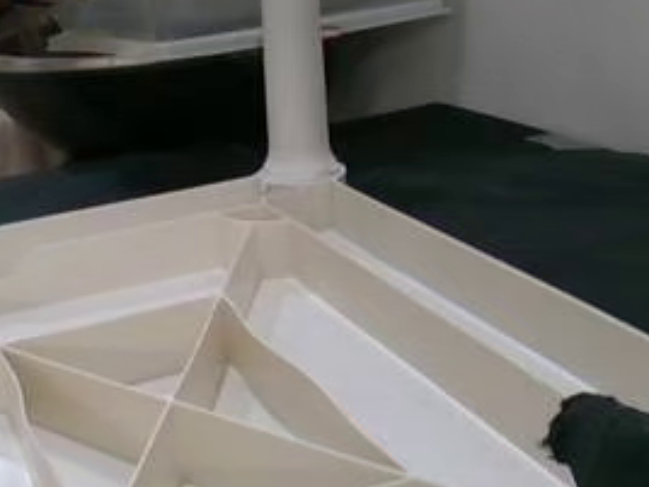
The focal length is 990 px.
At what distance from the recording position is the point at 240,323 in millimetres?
429

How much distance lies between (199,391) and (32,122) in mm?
516

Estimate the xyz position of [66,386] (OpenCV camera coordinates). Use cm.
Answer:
(-10.1, 5.6, 37.9)

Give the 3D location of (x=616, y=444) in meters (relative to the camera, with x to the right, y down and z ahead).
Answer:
(0.027, 0.019, 0.097)

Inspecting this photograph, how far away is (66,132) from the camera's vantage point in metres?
0.820

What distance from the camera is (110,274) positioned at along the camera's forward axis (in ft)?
1.775

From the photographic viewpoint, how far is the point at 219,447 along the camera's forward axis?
0.332 m

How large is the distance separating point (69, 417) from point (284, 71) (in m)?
0.295

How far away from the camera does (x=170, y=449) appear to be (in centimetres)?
33.9

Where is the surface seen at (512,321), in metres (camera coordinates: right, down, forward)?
(0.080, 0.034, 0.438)

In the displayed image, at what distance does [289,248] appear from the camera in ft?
1.782

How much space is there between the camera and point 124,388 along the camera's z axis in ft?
1.181

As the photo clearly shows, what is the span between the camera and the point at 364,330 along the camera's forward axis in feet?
1.529

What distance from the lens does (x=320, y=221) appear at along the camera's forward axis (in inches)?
23.05
